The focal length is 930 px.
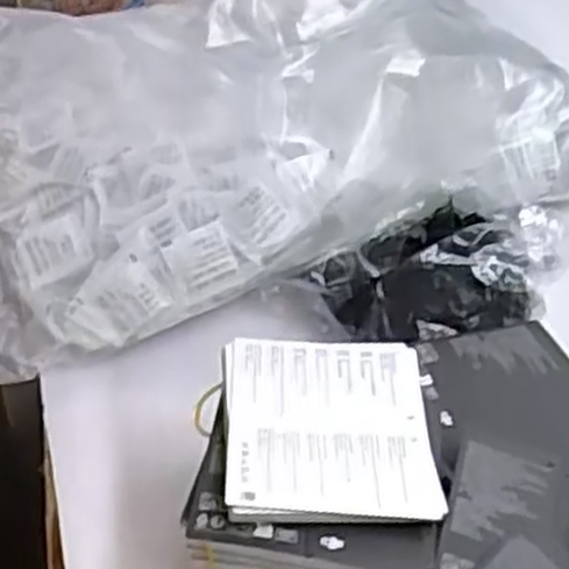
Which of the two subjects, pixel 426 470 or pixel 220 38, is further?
pixel 220 38

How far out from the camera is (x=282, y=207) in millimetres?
575

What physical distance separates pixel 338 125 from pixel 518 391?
21.1 cm

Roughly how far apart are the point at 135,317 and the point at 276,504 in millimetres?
186

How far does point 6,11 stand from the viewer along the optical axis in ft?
2.354

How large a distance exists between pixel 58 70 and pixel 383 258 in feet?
0.894

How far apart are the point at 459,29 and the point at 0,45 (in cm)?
37.1

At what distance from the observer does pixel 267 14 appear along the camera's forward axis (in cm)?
77.8

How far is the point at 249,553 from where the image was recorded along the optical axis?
16.31 inches

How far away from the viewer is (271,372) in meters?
0.457

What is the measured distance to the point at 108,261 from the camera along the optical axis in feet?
1.807

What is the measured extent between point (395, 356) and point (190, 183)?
0.182 metres

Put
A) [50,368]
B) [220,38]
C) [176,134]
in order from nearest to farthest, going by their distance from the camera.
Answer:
1. [50,368]
2. [176,134]
3. [220,38]

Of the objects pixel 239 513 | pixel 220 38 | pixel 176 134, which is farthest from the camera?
pixel 220 38

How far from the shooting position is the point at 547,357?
53.0cm

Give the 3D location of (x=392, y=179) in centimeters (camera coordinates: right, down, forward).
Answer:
(7.0, -6.8, 61.4)

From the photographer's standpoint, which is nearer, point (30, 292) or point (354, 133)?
point (30, 292)

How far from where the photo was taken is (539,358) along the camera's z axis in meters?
0.527

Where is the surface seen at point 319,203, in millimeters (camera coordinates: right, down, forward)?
(21, -51, 584)

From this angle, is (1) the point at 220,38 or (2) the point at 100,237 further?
(1) the point at 220,38

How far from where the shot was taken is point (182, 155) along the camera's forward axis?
590 mm

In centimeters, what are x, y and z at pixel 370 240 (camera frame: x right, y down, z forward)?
(5.4, -2.8, 59.9)

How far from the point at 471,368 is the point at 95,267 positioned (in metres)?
0.224
